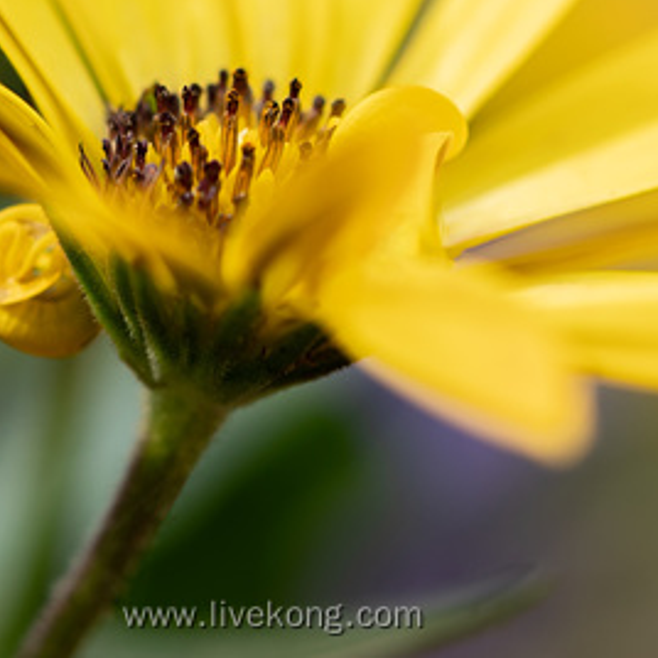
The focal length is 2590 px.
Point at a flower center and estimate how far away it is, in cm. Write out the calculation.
Position in the image: (209, 146)
Edge pixels: (84, 173), (344, 111)
Apparent span = √((344 - 84)² + (173 - 111)²) = 267 px
Physical span ≈ 1.2 cm
Depth = focal length · physical span / apparent span = 2590 · 1.2 / 267 = 11.6 cm
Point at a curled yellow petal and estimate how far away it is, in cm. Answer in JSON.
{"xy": [25, 286], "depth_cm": 9.3}
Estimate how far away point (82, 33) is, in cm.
12.0
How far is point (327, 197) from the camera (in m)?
0.09
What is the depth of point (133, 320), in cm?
9.6
